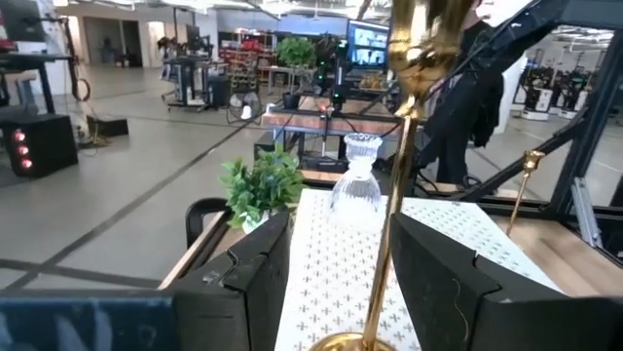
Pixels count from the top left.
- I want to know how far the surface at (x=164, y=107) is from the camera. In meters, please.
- It's 5.32 m away.
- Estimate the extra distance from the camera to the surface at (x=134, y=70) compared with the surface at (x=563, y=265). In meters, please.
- That's about 4.71 m.
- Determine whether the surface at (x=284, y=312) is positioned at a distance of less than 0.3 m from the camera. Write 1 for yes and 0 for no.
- 1
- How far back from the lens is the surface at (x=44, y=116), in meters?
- Looks like 2.97 m.
